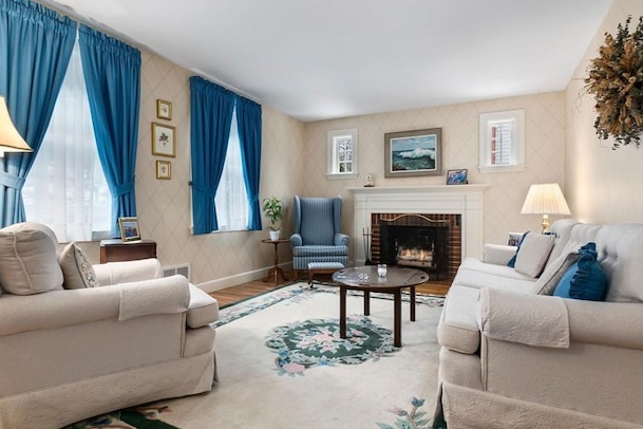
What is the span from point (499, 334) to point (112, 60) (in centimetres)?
373

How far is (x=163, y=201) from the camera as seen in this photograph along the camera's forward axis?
371cm

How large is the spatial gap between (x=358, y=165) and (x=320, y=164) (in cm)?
72

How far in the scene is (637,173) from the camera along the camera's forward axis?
2.28m

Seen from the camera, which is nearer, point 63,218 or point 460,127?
point 63,218

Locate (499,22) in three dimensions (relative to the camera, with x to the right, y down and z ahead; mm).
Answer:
(1547, -1662, 2946)

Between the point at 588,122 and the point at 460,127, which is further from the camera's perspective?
the point at 460,127

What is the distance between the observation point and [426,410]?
5.78 feet

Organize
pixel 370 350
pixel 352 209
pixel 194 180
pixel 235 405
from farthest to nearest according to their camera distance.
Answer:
pixel 352 209 > pixel 194 180 > pixel 370 350 > pixel 235 405

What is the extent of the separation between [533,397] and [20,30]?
3951 millimetres

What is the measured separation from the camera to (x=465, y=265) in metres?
3.45

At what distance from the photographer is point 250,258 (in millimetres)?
5016

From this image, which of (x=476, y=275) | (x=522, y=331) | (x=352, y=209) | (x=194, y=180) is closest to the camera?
(x=522, y=331)

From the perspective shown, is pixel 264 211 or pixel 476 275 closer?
pixel 476 275

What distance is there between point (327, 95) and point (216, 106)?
1.52m

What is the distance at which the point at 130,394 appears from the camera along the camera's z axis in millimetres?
1734

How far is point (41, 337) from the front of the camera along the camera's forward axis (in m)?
1.55

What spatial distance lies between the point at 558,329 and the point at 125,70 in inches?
152

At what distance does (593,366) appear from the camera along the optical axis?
1399mm

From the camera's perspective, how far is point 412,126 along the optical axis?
5477mm

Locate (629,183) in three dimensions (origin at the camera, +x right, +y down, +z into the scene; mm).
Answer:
(2173, -220, 2400)

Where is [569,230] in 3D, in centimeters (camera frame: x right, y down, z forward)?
(205, 13, 283)

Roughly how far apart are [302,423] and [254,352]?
89cm
